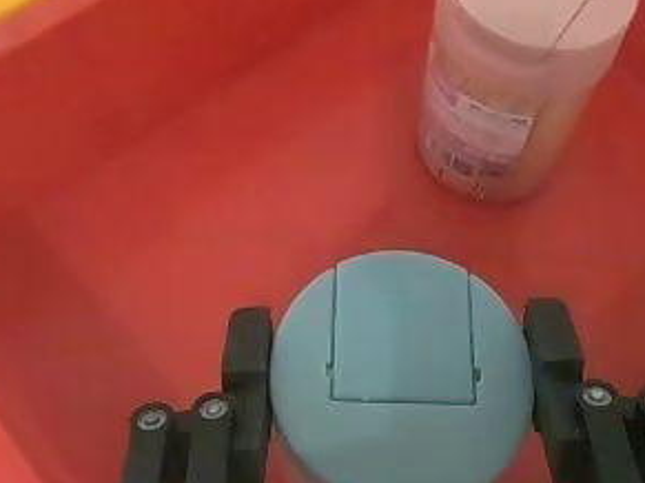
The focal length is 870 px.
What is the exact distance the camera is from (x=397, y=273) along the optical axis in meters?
0.163

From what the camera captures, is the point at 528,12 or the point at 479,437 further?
the point at 528,12

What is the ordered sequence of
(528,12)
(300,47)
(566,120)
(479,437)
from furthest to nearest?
1. (300,47)
2. (566,120)
3. (528,12)
4. (479,437)

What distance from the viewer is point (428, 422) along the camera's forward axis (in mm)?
152

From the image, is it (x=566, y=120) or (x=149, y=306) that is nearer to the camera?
(x=566, y=120)

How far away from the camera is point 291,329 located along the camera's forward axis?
160mm

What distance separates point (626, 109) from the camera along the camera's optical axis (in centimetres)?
28.6

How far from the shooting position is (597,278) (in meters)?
0.262

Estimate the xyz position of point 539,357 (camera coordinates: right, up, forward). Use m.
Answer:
(0.038, -0.020, 0.152)

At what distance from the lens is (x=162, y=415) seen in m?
0.148

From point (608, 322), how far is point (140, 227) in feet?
0.466

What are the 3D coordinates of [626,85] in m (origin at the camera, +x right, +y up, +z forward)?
(0.104, 0.053, 0.289)

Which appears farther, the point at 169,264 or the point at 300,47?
the point at 300,47

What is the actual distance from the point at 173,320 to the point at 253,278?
0.026 metres

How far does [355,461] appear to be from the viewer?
5.93 inches

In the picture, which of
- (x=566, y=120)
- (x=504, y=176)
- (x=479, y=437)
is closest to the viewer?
(x=479, y=437)

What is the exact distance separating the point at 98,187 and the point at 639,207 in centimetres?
17.0

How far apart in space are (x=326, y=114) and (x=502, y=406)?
15.3 centimetres

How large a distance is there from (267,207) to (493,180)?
7.0 centimetres

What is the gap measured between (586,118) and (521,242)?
52 millimetres

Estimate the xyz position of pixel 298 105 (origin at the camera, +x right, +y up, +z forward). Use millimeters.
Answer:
(-8, 45, 287)

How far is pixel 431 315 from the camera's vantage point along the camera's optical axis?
0.159 meters

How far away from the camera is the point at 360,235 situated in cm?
26.8
